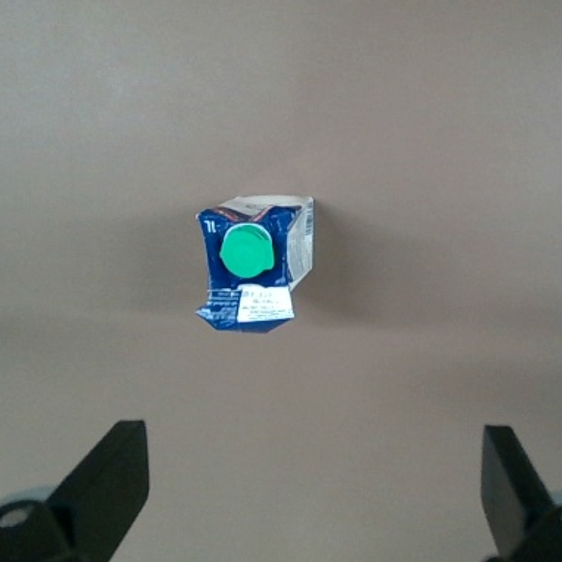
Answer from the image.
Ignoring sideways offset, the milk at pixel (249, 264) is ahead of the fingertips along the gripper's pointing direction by 0.19 m.
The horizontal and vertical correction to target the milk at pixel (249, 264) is 0.05 m left and 0.02 m up.
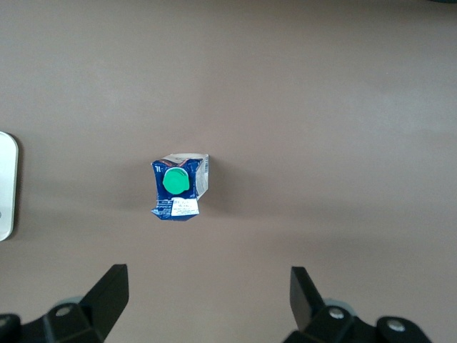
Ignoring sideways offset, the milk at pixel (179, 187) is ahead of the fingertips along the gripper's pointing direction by 0.19 m.
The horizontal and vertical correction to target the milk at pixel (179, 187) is 0.05 m left and 0.02 m up.
